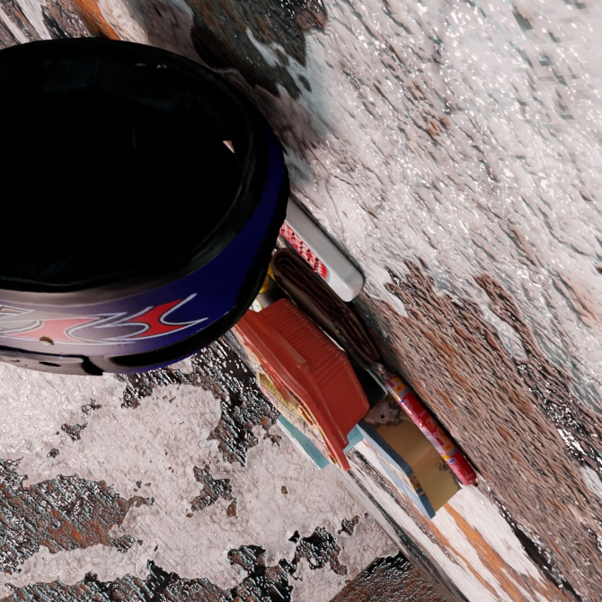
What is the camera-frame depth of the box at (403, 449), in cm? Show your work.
Opposite edges: (366, 415), (450, 499)
Real size parallel to the image plane ≈ 13.4 cm
Size in the image = √((450 − 366)² + (499 − 415)²) = 119 px
Focal length ≈ 820 px
Depth = focal length × real size ÷ size in the image = 820 × 13.4 ÷ 119 = 92.3 cm
